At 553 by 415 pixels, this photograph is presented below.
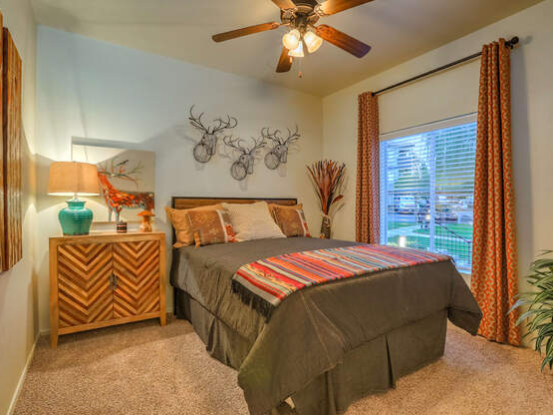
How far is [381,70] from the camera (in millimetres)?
3614

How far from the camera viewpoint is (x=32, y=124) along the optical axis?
2493 mm

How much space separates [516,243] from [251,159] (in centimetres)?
290

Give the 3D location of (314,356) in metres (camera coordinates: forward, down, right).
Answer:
(1.44, 0.72, 0.18)

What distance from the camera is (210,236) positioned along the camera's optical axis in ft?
9.50

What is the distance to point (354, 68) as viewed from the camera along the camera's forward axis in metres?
3.56

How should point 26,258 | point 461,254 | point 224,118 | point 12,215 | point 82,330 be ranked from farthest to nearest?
point 224,118
point 461,254
point 82,330
point 26,258
point 12,215

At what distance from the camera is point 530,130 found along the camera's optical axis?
97.2 inches

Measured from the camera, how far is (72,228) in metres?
2.52

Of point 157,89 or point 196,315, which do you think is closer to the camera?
point 196,315

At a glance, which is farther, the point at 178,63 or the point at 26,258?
the point at 178,63

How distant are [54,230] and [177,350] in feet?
5.32

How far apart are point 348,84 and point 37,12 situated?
133 inches

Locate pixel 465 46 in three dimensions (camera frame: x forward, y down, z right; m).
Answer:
(2.87, -1.56, 1.84)

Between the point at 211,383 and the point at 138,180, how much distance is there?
2107 mm

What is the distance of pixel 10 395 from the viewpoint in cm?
164

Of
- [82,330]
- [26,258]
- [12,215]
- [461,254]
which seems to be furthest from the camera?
[461,254]

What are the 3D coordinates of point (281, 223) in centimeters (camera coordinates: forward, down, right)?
(348, 19, 6)

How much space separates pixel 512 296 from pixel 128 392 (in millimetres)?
2957

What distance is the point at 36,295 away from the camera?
104 inches

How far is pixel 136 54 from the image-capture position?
315cm

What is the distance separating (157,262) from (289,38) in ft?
7.22
